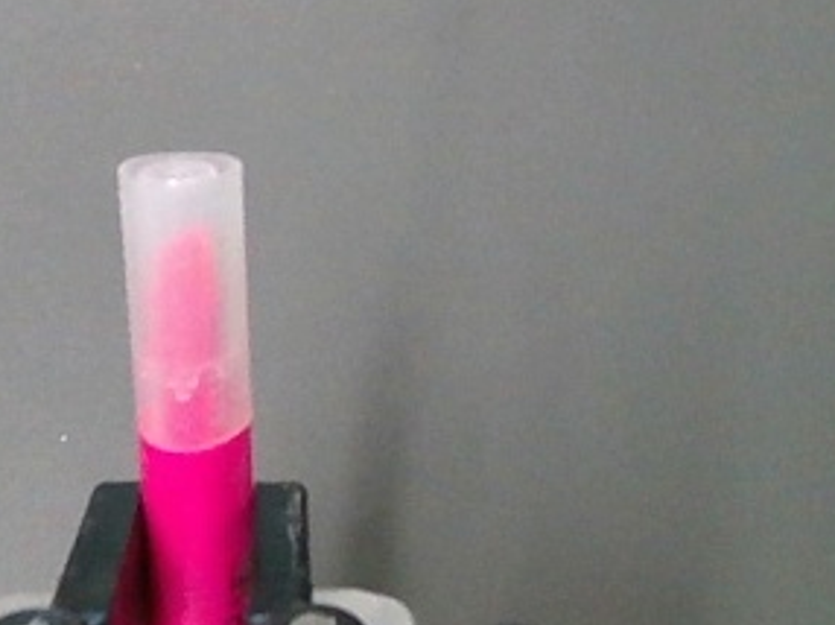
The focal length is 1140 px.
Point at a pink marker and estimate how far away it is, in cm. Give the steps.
Position in the image: (185, 214)
Endpoints: (144, 511), (249, 506)
Size in the image = sqrt((249 - 144)**2 + (511 - 506)**2) = 105 px
Actual size ~ 1.4 cm
Distance = focal length * actual size / size in the image = 1140 * 1.4 / 105 = 15.2 cm
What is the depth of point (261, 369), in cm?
36.4
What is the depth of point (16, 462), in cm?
34.2
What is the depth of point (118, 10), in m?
0.410
